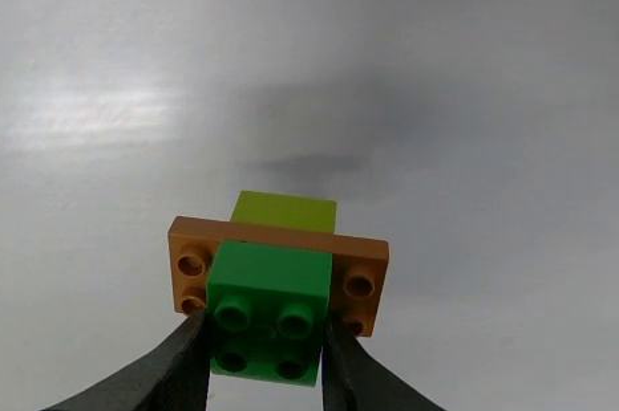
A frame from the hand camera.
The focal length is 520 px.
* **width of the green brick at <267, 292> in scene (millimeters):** 31
